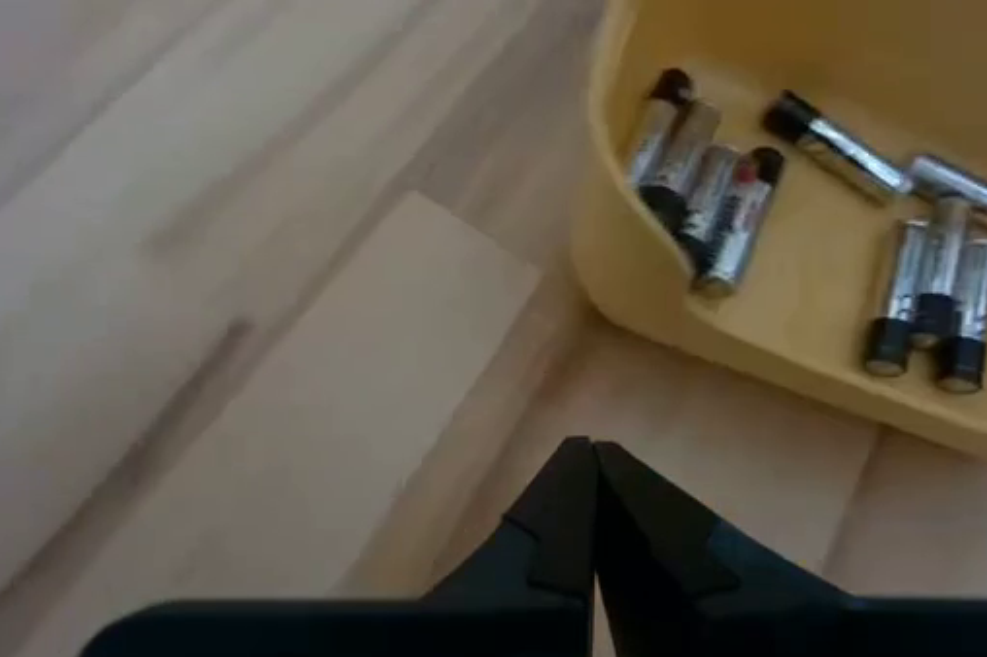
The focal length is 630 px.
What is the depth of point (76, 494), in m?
0.131
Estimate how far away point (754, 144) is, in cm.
17.9
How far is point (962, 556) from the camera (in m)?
0.155
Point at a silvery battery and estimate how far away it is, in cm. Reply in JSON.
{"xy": [710, 193], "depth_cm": 16.5}
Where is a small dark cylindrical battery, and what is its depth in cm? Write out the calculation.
Pixel: (795, 123)
Edges: (771, 105), (904, 193)
Size in the image = sqrt((904 - 771)^2 + (193 - 105)^2) = 159 px
True size: about 4.5 cm
Depth = focal length * true size / size in the image = 630 * 4.5 / 159 = 17.8 cm
